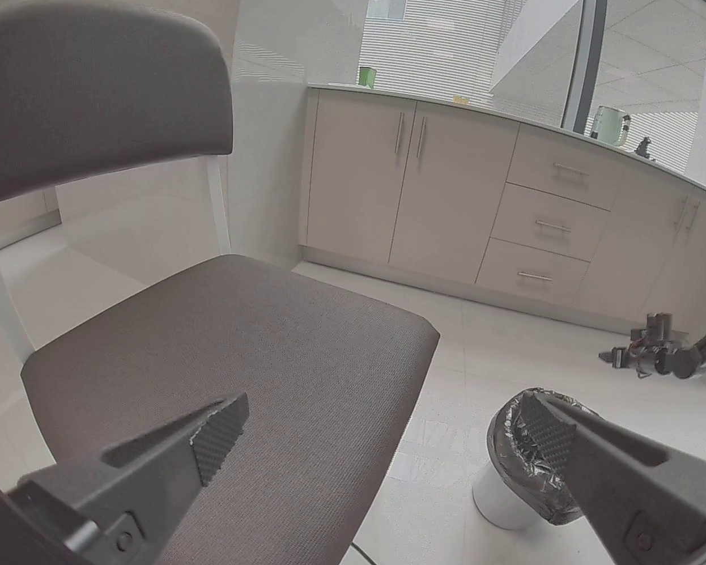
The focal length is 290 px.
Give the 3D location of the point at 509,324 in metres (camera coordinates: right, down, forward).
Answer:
(0.656, 0.188, 1.137)

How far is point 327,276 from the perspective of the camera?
1.327 metres

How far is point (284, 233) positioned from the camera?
1155 mm

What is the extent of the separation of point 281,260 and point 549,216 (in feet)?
3.523

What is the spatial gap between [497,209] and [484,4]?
1.142m

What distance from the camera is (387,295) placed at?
4.086ft

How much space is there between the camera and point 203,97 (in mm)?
341

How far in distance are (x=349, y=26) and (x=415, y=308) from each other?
1329 mm

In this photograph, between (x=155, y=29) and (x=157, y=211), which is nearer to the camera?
(x=155, y=29)

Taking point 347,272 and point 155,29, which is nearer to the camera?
point 155,29

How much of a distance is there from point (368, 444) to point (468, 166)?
39.17 inches

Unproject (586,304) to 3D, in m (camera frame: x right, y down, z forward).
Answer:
(1.005, 0.115, 1.044)

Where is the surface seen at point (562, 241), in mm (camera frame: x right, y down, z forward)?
(813, -148, 961)

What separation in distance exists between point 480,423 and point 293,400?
0.692 metres

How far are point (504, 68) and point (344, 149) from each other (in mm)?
983

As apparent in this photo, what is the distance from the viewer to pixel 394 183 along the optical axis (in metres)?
1.065

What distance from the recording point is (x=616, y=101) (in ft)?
3.295

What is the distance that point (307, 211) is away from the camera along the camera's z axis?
1.228 meters

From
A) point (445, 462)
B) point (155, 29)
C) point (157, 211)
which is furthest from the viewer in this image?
point (157, 211)

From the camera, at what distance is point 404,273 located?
1.284m

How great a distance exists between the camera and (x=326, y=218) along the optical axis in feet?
3.997

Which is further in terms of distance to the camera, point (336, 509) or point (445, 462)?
point (445, 462)

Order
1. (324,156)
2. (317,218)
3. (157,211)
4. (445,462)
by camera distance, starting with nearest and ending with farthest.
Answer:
(445,462)
(157,211)
(324,156)
(317,218)
